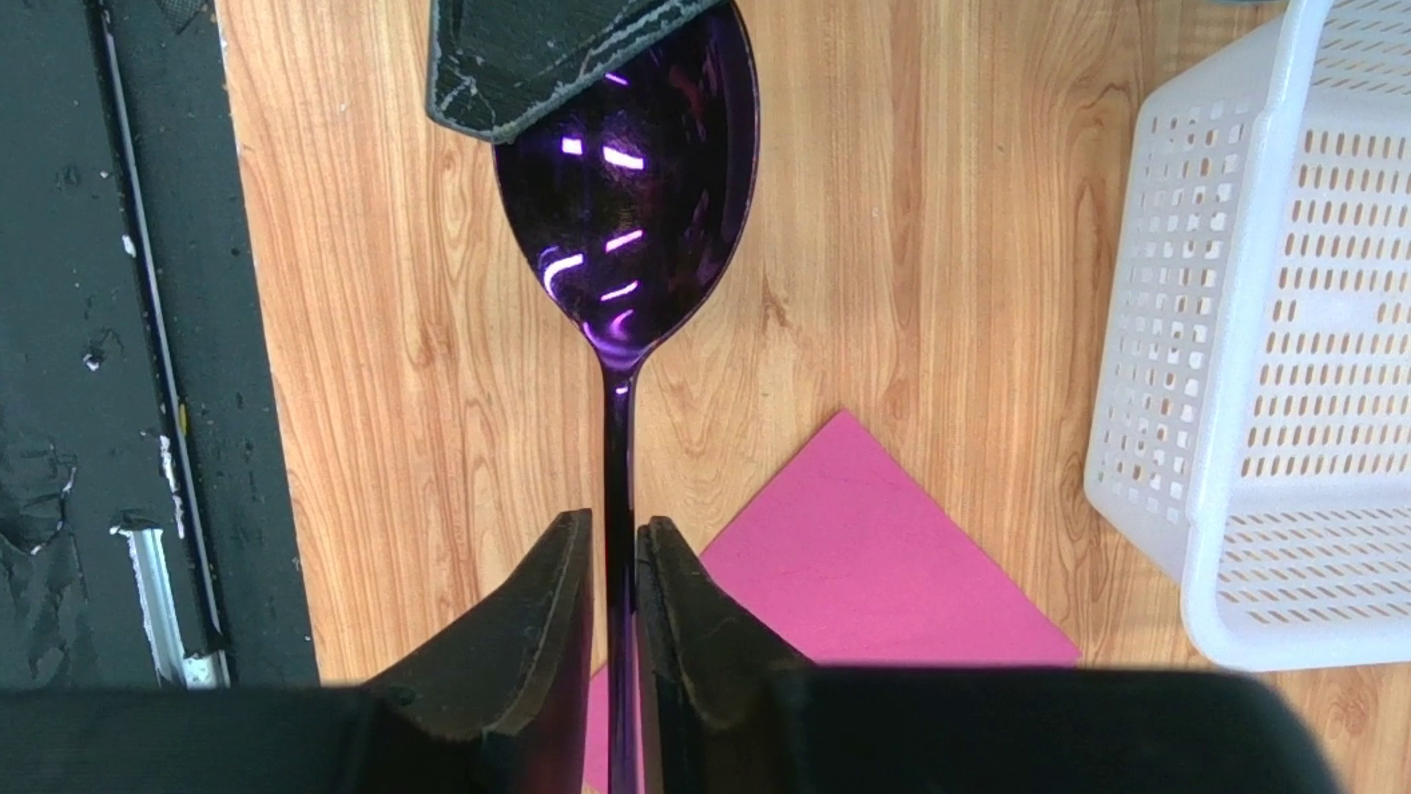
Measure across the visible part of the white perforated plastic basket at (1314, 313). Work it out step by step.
Real size ~ 23.6 cm
Opposite edges: (1282, 19), (1282, 670)
Size in the image = 670 - 19 = 651 px
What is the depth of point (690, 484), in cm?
37.3
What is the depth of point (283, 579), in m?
0.345
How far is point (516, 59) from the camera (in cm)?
11.2
